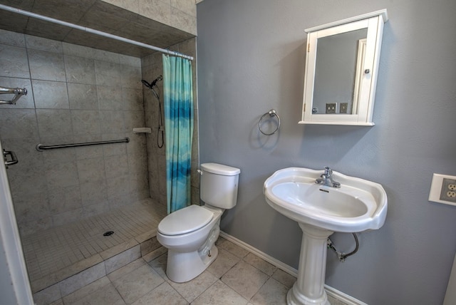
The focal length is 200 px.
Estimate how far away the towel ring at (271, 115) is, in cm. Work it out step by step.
Edge pixels: (269, 110), (269, 135)
Real size ≈ 19.8 cm
Apparent size = 135 - 110 = 25 px
Distance from the camera = focal length · real size / apparent size = 200 · 19.8 / 25 = 158.4 cm
